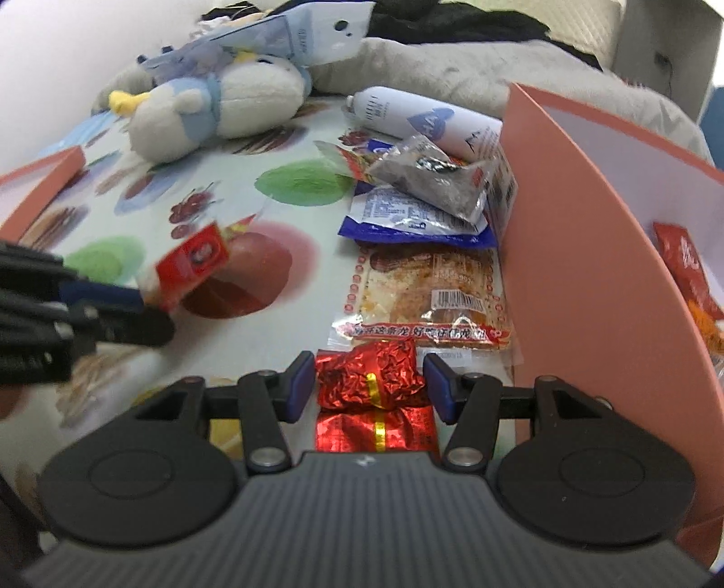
Need to know if the surface at column 444, row 272 is further from the camera than the surface at column 158, row 175.
Answer:
No
Are the camera and the surface at column 143, row 332 separated by more than 20 centimetres?
Answer:
No
Now find how far the surface at column 444, row 272 is from the surface at column 540, row 348. In centimeters, please.
Answer:
approx 9.4 centimetres
